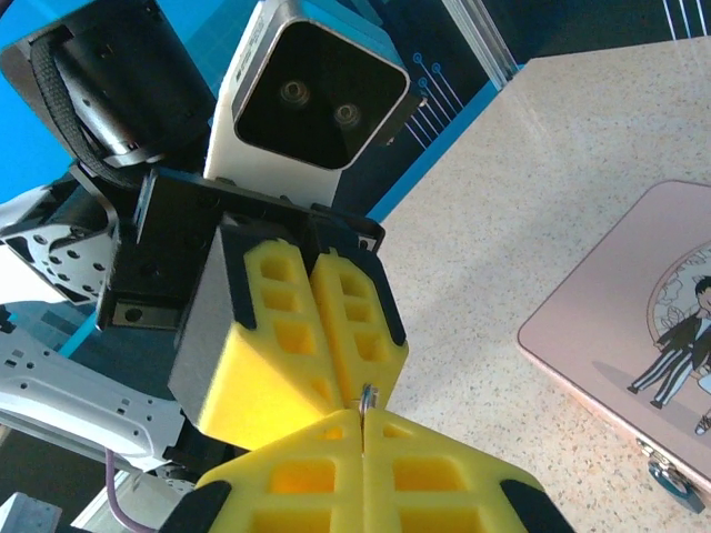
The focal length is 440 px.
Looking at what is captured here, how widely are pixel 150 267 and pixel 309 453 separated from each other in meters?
0.10

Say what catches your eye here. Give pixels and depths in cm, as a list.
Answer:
- pink rectangular tin box (606, 322): 29.8 cm

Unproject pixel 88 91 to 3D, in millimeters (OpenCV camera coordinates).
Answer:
(-107, -72, 172)

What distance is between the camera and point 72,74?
0.552ft

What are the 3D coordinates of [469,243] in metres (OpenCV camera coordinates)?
(0.149, -0.036, 0.579)

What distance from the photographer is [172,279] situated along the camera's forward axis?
15.0cm

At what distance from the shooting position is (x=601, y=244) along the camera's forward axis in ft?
1.11

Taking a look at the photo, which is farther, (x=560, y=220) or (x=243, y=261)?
(x=560, y=220)

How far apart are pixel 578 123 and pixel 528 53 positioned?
0.900 ft

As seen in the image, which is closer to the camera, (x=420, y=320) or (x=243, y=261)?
(x=243, y=261)

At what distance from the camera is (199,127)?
0.19 metres

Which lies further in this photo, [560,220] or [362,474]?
[560,220]

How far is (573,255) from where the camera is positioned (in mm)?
455

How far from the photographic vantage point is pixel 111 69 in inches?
6.66

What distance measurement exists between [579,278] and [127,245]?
0.31 metres

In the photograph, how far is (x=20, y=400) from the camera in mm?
380

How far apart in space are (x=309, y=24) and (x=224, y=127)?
0.04 m

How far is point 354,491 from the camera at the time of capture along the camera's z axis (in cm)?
6.1
